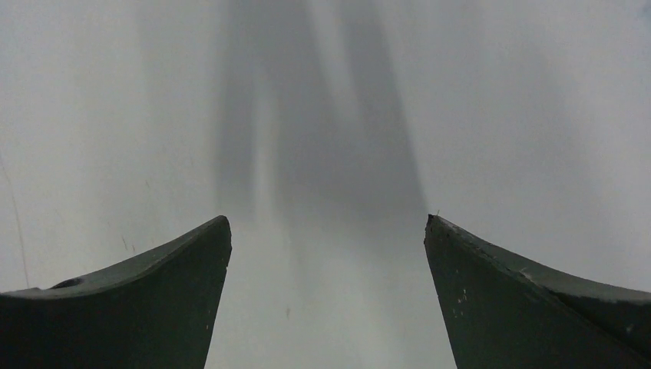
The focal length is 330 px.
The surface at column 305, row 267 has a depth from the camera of 180 mm.
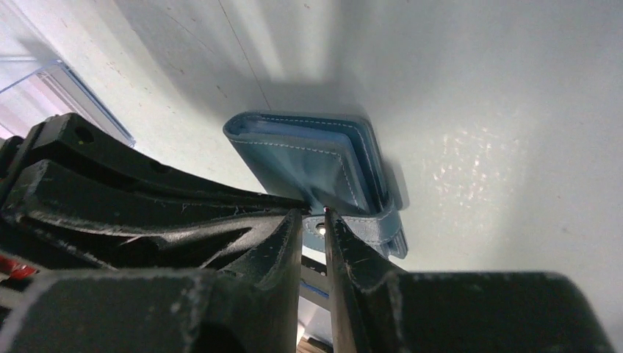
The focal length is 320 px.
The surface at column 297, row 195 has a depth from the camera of 171 mm.
